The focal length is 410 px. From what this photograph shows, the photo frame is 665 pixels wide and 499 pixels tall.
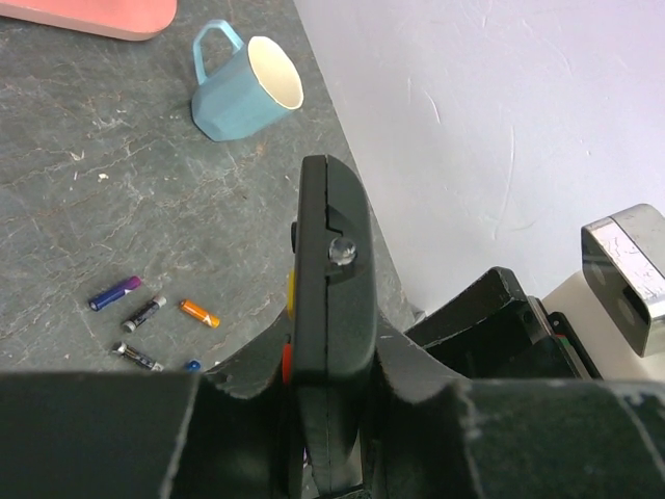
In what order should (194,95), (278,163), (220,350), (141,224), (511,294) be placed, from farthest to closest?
(278,163) > (194,95) > (220,350) > (141,224) > (511,294)

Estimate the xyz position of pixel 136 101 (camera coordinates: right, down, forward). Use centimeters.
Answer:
(-20.4, -15.0, 40.8)

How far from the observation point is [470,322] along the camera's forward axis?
197 mm

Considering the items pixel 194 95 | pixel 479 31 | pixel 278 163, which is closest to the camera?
pixel 194 95

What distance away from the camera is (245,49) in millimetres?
396

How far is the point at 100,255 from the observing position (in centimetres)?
33.7

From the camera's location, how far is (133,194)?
0.376 metres

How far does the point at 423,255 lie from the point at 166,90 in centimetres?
54.1

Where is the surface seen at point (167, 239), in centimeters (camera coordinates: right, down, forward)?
(-16.6, -1.0, 39.4)

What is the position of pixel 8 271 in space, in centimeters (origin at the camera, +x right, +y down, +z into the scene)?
(-23.0, 1.5, 28.1)

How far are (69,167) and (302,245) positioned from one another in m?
0.349

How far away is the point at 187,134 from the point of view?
0.452m

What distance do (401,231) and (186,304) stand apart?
1.697 ft

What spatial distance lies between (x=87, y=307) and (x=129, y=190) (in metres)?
0.115

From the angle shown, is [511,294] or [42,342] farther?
[42,342]

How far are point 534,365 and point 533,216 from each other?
594 millimetres

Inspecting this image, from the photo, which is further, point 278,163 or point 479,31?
point 479,31

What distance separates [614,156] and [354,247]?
0.721m

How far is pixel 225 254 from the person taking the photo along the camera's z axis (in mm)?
450

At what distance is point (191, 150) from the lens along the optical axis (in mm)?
450

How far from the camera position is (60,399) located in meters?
0.032

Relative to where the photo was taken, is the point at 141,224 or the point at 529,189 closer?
the point at 141,224

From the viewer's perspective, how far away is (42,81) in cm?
33.6
